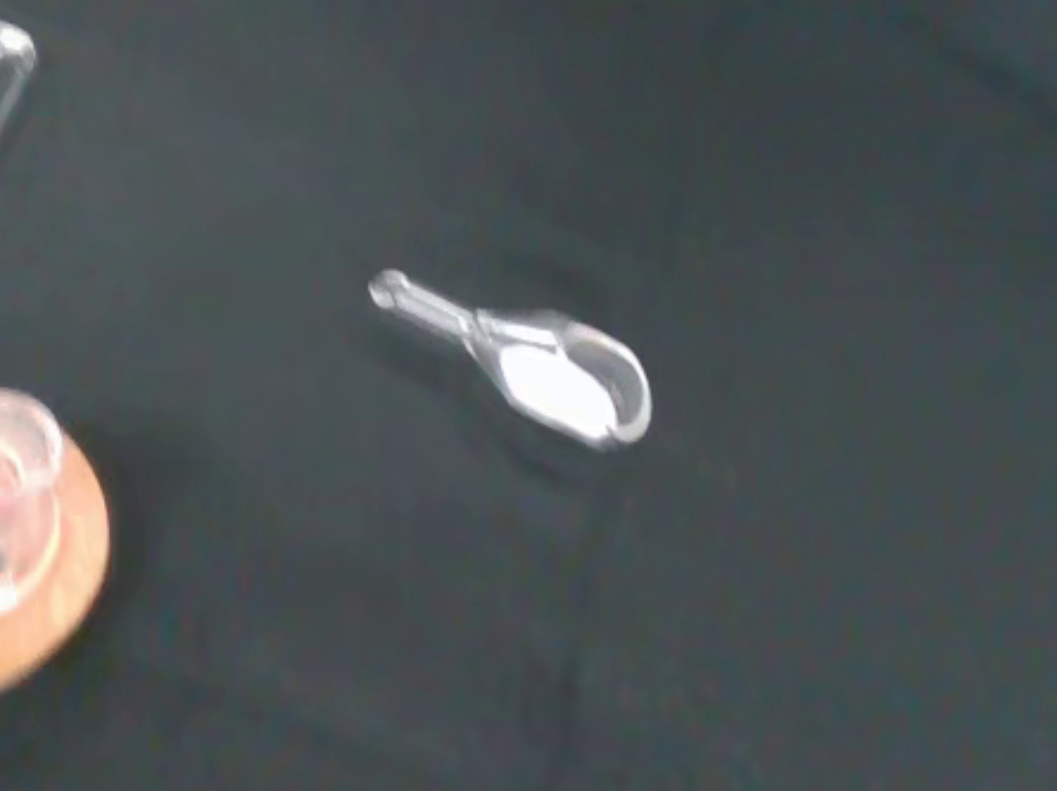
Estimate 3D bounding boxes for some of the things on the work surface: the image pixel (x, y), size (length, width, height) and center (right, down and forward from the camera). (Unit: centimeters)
clear glass scoop: [557, 371]; [10.6, 3.1, 1.9]; [-0.4, -1.3, 50.2] cm

